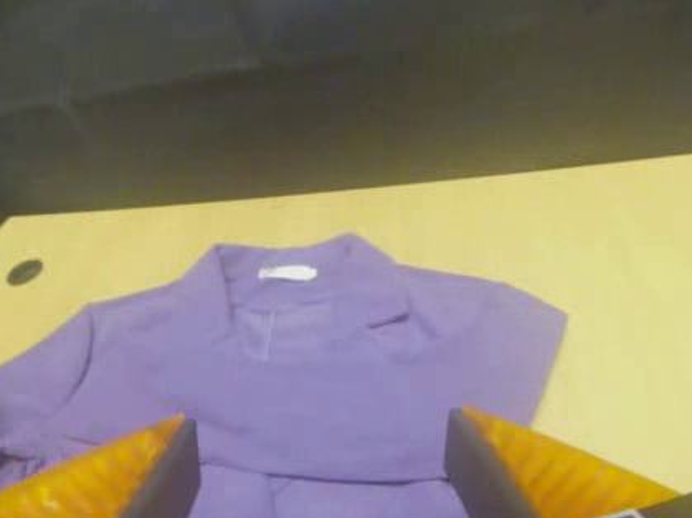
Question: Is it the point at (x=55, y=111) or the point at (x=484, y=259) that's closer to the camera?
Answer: The point at (x=484, y=259).

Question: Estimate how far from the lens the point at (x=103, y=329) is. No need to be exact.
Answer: 47 cm.

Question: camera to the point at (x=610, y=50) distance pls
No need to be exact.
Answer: 46 cm.

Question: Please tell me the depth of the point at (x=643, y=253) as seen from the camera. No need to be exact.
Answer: 41 cm.

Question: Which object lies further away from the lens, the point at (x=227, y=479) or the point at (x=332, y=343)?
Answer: The point at (x=332, y=343).

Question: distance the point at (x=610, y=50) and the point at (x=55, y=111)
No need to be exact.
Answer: 68 cm.

